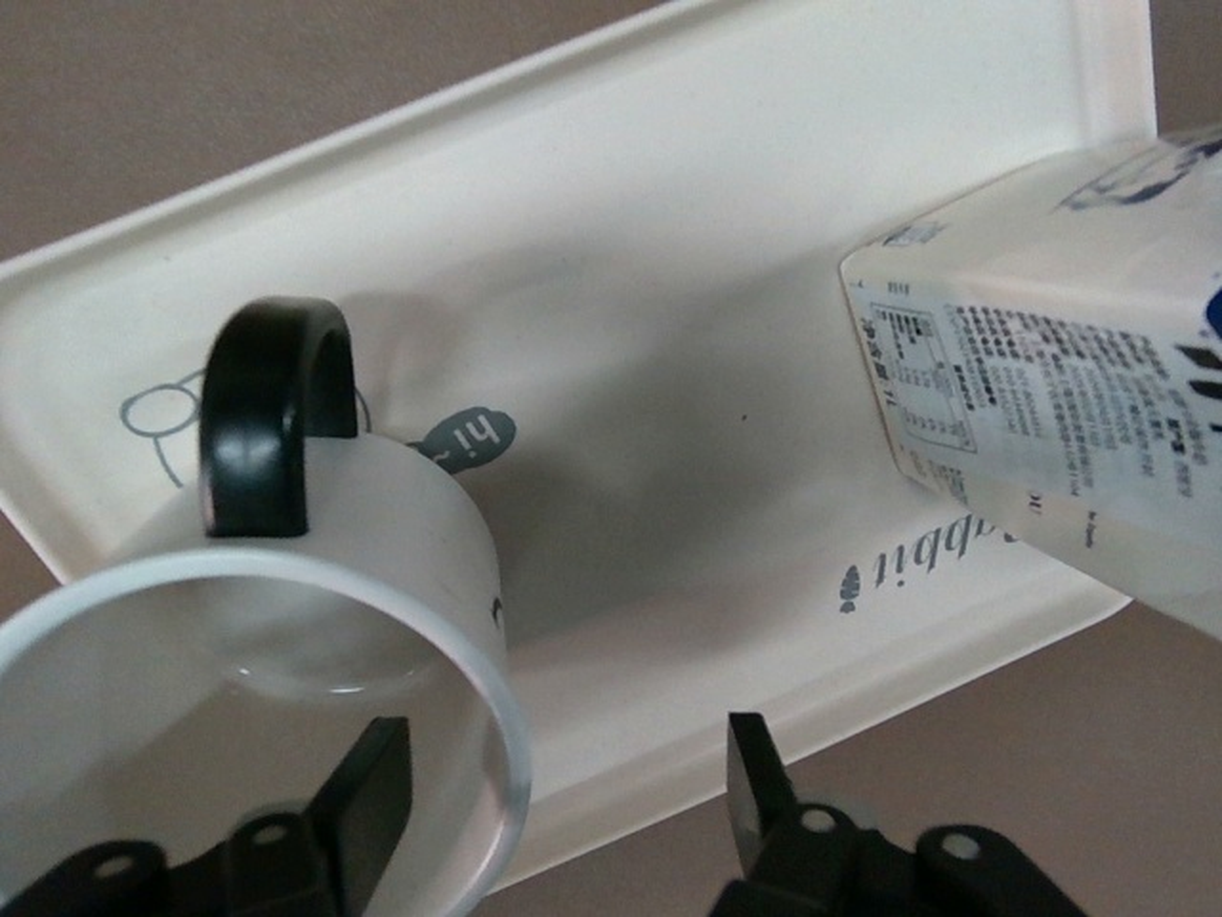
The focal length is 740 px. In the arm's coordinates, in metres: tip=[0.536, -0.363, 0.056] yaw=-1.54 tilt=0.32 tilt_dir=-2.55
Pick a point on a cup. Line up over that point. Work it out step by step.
Cup: pixel (193, 682)
Where the gripper would land: (545, 602)
Gap right in the image ≈ -0.094 m
Gap up in the image ≈ -0.001 m
Image right, in the arm's axes = (cos(yaw), sin(yaw)) = (cos(-1.54), sin(-1.54)) = (0.031, -1.000)
Image up, in the arm's axes = (-sin(yaw), cos(yaw)) = (1.000, 0.031)
Move = gap right × image right + gap up × image up = -0.094 × (0.031, -1.000) + (-0.001) × (1.000, 0.031) = (-0.004, 0.094) m
Target = tip + move = (0.536, -0.363) + (-0.004, 0.094) = (0.532, -0.269) m
Distance to move = √((-0.004)² + 0.094²) = 0.094 m
Lined up before moving (within 0.02 m)? 0.094 ≥ 0.02, so no
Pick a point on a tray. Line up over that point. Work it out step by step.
Tray: pixel (579, 253)
Where the gripper would land: (545, 602)
Gap right in the image ≈ 0.014 m
Gap up in the image ≈ 0.101 m
Image right, in the arm's axes = (cos(yaw), sin(yaw)) = (cos(-1.54), sin(-1.54)) = (0.031, -1.000)
Image up, in the arm's axes = (-sin(yaw), cos(yaw)) = (1.000, 0.031)
Move = gap right × image right + gap up × image up = 0.014 × (0.031, -1.000) + 0.101 × (1.000, 0.031) = (0.101, -0.011) m
Target = tip + move = (0.536, -0.363) + (0.101, -0.011) = (0.637, -0.374) m
Distance to move = √(0.101² + (-0.011)²) = 0.102 m
Lined up before moving (within 0.02 m)? 0.102 ≥ 0.02, so no
